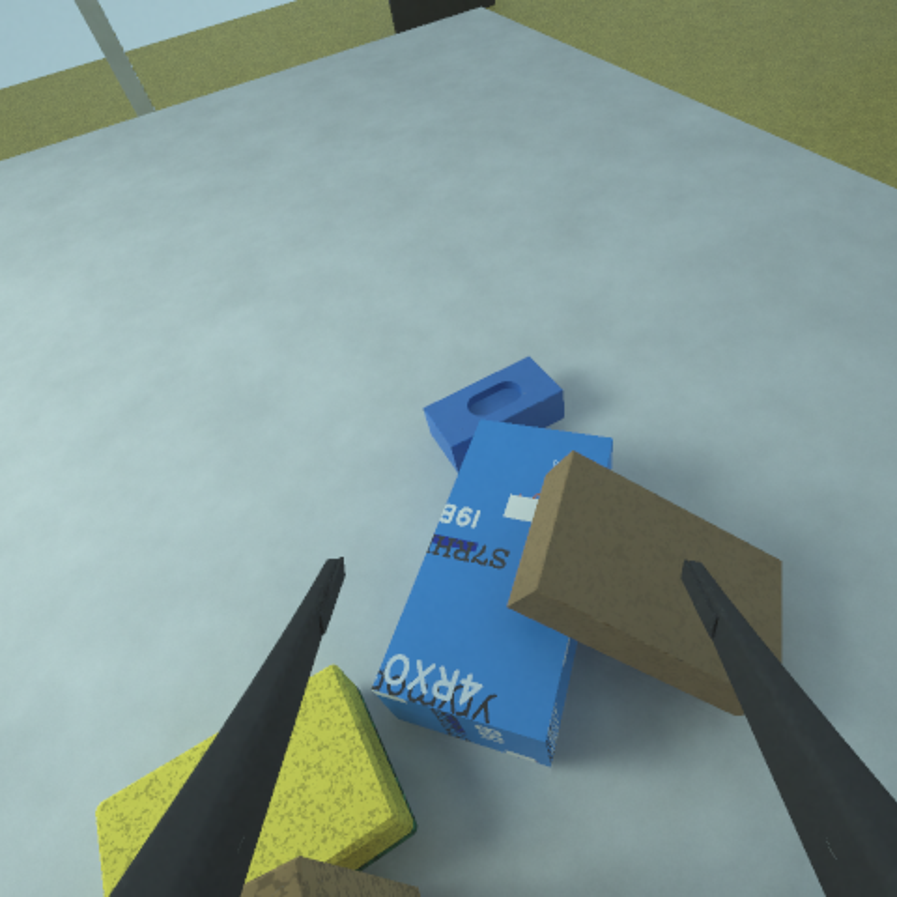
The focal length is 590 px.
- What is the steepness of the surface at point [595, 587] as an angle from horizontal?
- 31 deg
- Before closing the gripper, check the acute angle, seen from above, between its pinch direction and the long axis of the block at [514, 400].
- 29 deg
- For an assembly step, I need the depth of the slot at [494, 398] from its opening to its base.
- 6 mm
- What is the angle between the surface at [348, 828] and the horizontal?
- 0 deg
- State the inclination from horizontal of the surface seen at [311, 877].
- 89 deg
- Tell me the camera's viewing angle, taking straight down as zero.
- 41 deg
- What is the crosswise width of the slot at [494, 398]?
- 18 mm
